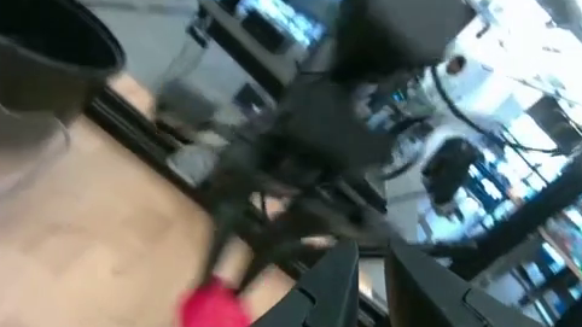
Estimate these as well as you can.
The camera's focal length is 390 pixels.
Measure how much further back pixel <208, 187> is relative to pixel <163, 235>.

Roughly 0.105 m.

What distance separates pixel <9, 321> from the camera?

Roughly 0.321 m.

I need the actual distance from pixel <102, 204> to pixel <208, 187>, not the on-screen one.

Roughly 0.162 m.

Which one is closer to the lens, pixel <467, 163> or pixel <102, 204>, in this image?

Pixel <102, 204>.

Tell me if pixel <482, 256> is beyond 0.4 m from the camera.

Yes.

